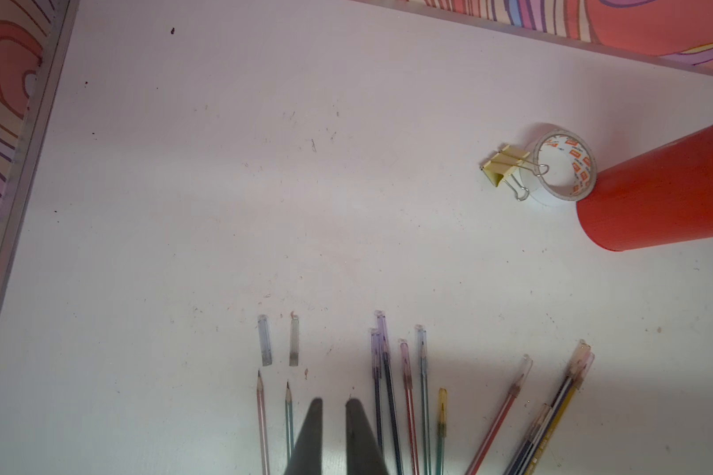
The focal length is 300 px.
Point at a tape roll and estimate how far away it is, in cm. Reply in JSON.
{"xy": [560, 150], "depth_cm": 41.7}
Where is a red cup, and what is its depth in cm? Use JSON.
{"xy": [678, 194], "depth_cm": 30.0}
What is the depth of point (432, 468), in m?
0.34
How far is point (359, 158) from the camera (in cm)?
38.3
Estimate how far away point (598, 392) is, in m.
0.37
